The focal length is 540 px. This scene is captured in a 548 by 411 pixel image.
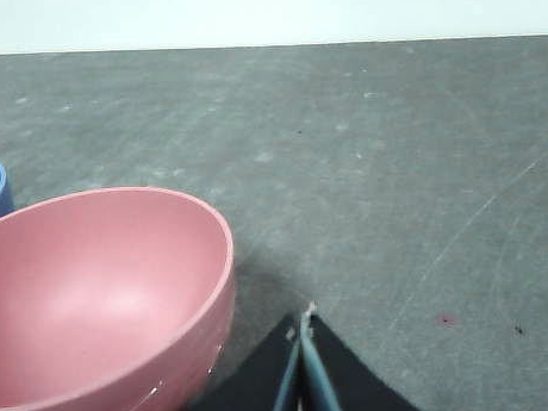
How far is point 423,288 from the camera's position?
30.7 cm

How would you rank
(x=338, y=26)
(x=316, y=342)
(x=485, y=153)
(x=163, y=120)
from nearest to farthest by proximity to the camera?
(x=316, y=342) → (x=485, y=153) → (x=163, y=120) → (x=338, y=26)

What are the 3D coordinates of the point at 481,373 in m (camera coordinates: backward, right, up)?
(-0.253, 0.100, -0.081)

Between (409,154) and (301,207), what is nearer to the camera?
(301,207)

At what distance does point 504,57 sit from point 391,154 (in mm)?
269

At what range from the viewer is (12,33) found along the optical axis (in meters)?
0.86

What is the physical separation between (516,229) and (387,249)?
0.279 feet

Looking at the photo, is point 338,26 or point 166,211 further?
point 338,26

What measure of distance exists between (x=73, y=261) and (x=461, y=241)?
235 mm

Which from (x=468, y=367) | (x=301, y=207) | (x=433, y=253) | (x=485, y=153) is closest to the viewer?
(x=468, y=367)

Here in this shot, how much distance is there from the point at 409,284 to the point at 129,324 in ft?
0.53

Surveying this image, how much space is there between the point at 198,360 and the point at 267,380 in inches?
4.87

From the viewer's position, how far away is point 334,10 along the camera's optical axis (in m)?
0.73

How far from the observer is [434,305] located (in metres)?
0.30

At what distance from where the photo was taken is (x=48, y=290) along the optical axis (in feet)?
0.97

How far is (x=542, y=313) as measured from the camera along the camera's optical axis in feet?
0.92

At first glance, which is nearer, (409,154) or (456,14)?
(409,154)

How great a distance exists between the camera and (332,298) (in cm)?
31.2

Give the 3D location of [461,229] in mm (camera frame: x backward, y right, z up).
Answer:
(-350, 124, -16)

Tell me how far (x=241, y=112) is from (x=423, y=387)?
38.4cm

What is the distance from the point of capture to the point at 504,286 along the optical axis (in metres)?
0.30

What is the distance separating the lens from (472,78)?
1.889ft

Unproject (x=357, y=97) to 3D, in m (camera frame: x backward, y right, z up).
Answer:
(-0.570, 0.089, 0.115)
